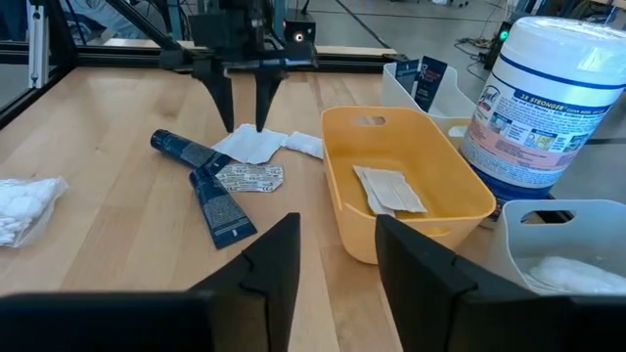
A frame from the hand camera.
Along the camera's viewing axis, the sachet located at (x=390, y=191) is 39 cm out.
The point at (x=603, y=47) sits 25 cm from the camera.
Ranking the point at (x=107, y=234) and the point at (x=140, y=168) by depth, the farther comes out as the point at (x=140, y=168).
